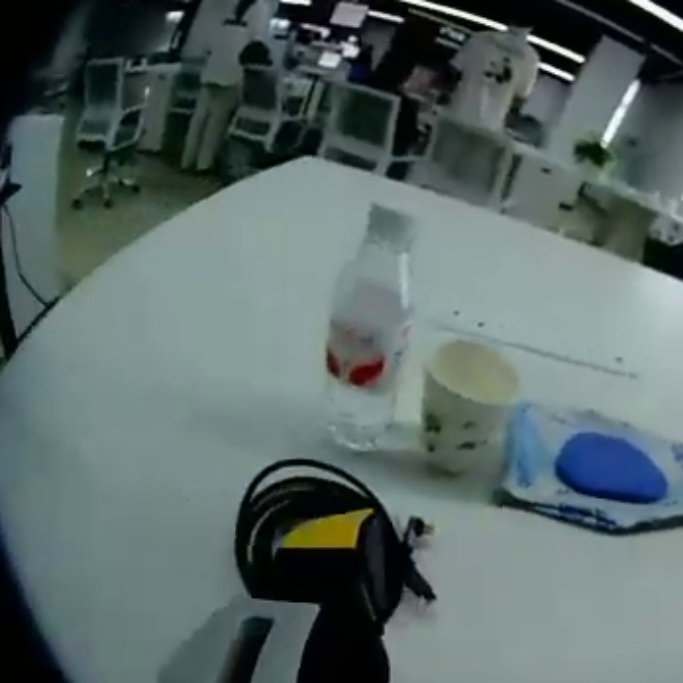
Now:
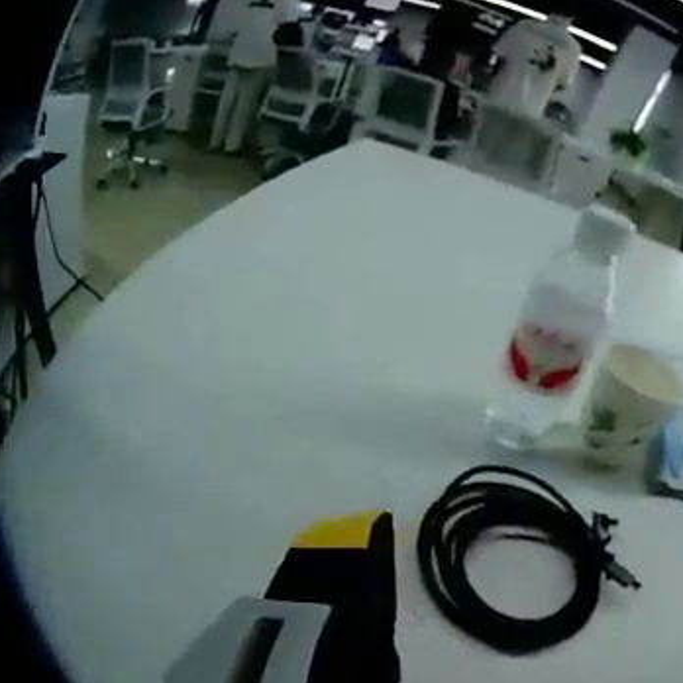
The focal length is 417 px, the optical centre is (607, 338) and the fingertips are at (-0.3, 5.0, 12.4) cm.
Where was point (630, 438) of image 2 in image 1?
[461, 441]
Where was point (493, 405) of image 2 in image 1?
[328, 404]
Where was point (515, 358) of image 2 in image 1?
[328, 354]
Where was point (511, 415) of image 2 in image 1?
[339, 414]
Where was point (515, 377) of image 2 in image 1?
[332, 374]
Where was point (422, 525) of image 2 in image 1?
[238, 523]
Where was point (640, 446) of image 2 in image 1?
[483, 451]
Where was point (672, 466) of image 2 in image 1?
[523, 474]
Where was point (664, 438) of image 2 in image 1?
[514, 444]
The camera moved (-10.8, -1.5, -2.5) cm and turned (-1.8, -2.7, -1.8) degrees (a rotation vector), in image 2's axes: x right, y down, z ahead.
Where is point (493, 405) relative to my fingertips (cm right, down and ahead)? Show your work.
In image 1: (328, 404)
Lens distortion: too large to triangulate
Estimated depth ≈ 28.3 cm
Right of the camera ≈ -8.0 cm
Down from the camera ≈ 4.7 cm
From the fingertips = (right, down, depth) − fingertips = (-8.0, 4.7, 28.3) − (-0.3, 5.0, 12.4) = (-7.7, -0.3, 15.9) cm
Between the fingers? no
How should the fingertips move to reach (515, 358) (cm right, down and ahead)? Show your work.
In image 1: (328, 354)
Lens distortion: too large to triangulate
Estimated depth ≈ 25.4 cm
Right of the camera = (x − centre x) × depth / focal length = (515 − 607) × 25.4 / 417 = -5.6 cm
Down from the camera = (y − centre y) × depth / focal length = (358 − 338) × 25.4 / 417 = 1.2 cm
From the fingertips = (right, down, depth) − fingertips = (-5.6, 1.2, 25.4) − (-0.3, 5.0, 12.4) = (-5.3, -3.8, 13.0) cm
Between the fingers? no
